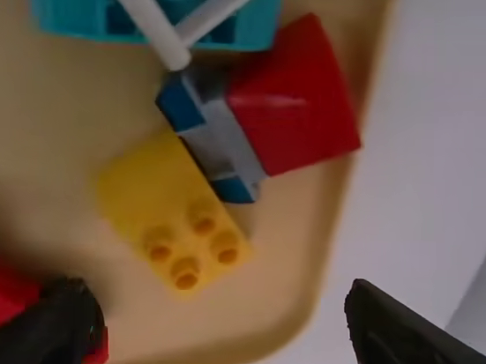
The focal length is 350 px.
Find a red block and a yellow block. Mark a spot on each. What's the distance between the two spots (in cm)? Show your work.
Red block: pixel (289, 102), depth: about 9.3 cm
Yellow block: pixel (158, 199), depth: about 10.7 cm
Gap in the image plane: about 4.6 cm
Depth gap = 10.7 - 9.3 = 1.4 cm
Straight-line distance = sqrt(gap in the image plane^2 + depth gap^2) = sqrt(4.6^2 + 1.4^2) = 4.8 cm
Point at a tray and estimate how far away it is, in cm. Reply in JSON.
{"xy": [33, 109], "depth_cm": 9.9}
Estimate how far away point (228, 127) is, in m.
0.099
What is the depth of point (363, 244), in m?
0.172
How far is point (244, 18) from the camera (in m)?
0.082
